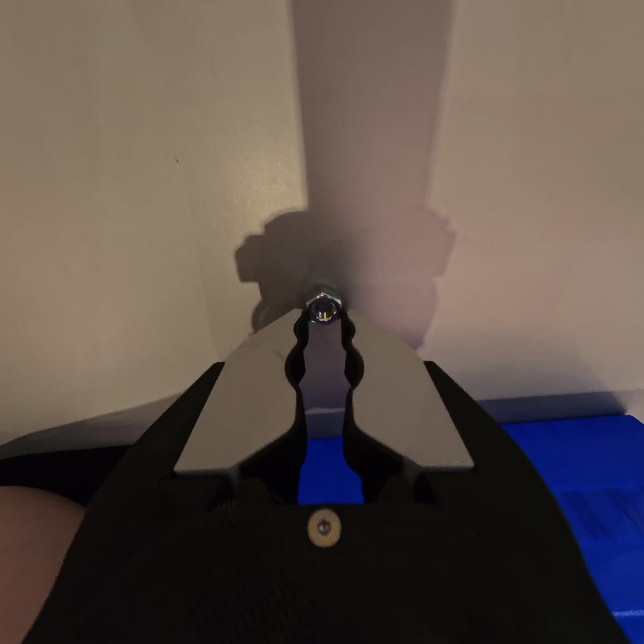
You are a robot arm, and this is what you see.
The surface at 249,16 lies at roughly 8.9 cm from the camera.
The surface at 164,465 lies at roughly 6.4 cm from the camera.
The surface at 122,556 lies at roughly 5.0 cm from the camera.
The surface at 519,328 lies at roughly 15.7 cm from the camera.
The surface at 362,400 lies at roughly 8.0 cm from the camera.
The surface at 427,467 lies at roughly 6.3 cm from the camera.
The surface at 489,462 appears at a camera distance of 6.3 cm.
